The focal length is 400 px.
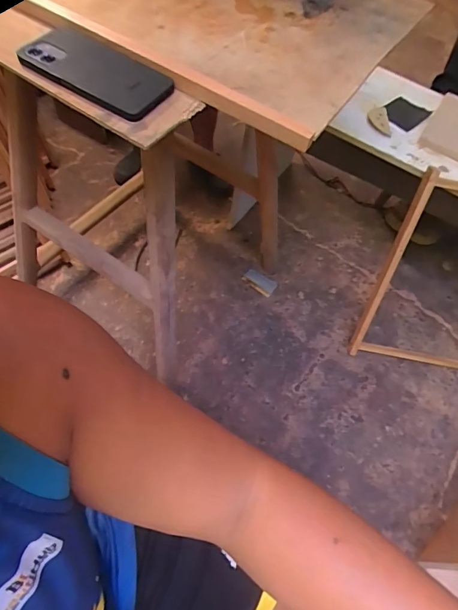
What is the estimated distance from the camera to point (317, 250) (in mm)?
1498

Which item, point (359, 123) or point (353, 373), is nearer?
point (359, 123)

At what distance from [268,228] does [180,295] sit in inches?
14.21

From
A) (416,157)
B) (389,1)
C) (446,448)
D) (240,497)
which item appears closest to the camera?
(240,497)

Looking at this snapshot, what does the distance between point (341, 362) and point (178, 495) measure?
3.506 feet

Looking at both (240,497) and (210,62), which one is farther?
(210,62)

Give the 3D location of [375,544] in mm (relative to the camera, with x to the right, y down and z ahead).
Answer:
(116, 190, 316)

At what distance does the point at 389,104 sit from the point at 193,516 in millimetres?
1148

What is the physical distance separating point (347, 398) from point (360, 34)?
0.956 m

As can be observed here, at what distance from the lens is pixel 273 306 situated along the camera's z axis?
1350 millimetres

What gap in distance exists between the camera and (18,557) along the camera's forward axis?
197 millimetres

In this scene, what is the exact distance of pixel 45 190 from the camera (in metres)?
1.445

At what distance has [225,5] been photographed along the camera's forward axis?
0.570 metres

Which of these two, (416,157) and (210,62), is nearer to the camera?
(210,62)

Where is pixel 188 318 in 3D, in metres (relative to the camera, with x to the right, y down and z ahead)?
(-0.130, 0.043, 1.281)

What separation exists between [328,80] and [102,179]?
3.971 feet

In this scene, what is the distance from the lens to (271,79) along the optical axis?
0.487 m

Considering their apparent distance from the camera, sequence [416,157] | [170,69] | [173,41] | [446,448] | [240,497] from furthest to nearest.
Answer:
[446,448] > [416,157] > [173,41] > [170,69] > [240,497]

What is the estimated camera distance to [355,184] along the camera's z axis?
5.264ft

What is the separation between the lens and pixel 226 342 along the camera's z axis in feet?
4.138

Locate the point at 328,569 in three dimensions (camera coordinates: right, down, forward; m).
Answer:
(0.076, 0.200, 0.302)

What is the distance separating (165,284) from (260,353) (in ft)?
1.782

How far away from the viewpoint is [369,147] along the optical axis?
1.028 m
